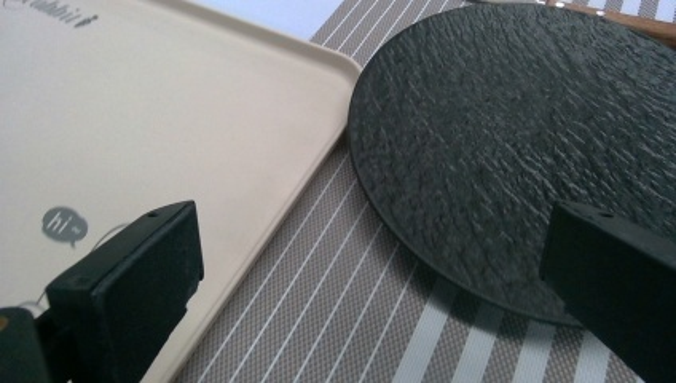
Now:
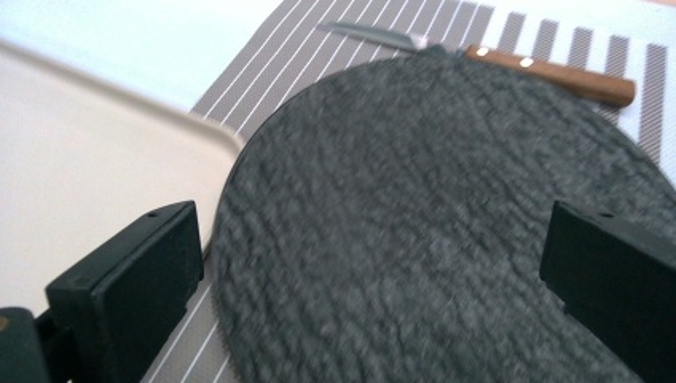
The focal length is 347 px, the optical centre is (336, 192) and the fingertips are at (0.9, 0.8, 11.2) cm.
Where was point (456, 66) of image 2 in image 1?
[541, 11]
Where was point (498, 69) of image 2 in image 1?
[577, 15]
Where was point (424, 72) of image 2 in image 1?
[512, 15]
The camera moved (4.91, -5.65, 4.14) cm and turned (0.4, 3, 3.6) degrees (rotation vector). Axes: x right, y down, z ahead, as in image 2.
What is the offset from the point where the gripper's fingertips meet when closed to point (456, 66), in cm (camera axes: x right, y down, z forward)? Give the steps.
Match in image 1: (541, 11)
Lens distortion: small
Corrected for the turn = (541, 11) rotated by (-0.4, -3, -3.6) degrees = (505, 8)
Shift in y = 8 - 66 = -58 px
Pixels from centre = 8 - 192 = -184 px
Depth = (focal length × move down - pixels from centre × move ahead) / shift = (347 × (-5.65) - (-184) × 4.14) / (-58) = (-1960.55 - (-761.76)) / (-58) = -1198.79 / (-58) = 20.7 cm
Right of the camera = (x - centre x) × depth / focal length = (456 - 336) × 20.7 / 347 = 7.2 cm
Down from the camera = (y - centre y) × depth / focal length = (66 - 192) × 20.7 / 347 = -7.5 cm
From the fingertips = (right, down, depth) - fingertips = (7.2, -7.5, 20.7) - (0.9, 0.8, 11.2) = (6.3, -8.3, 9.5) cm
Would closing now pinch that exact spot? no
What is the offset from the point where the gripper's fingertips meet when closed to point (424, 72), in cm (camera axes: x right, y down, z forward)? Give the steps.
Match in image 1: (512, 15)
Lens distortion: small
Corrected for the turn = (512, 15) rotated by (-0.4, -3, -3.6) degrees = (478, 12)
Shift in y = 12 - 72 = -60 px
Pixels from centre = 12 - 192 = -180 px
Depth = (focal length × move down - pixels from centre × move ahead) / shift = (347 × (-5.65) - (-180) × 4.14) / (-60) = (-1960.55 - (-745.2)) / (-60) = -1215.35 / (-60) = 20.3 cm
Right of the camera = (x - centre x) × depth / focal length = (424 - 336) × 20.3 / 347 = 5.1 cm
Down from the camera = (y - centre y) × depth / focal length = (72 - 192) × 20.3 / 347 = -7.0 cm
From the fingertips = (right, down, depth) - fingertips = (5.1, -7.0, 20.3) - (0.9, 0.8, 11.2) = (4.2, -7.8, 9.1) cm
Would closing now pinch that exact spot? no
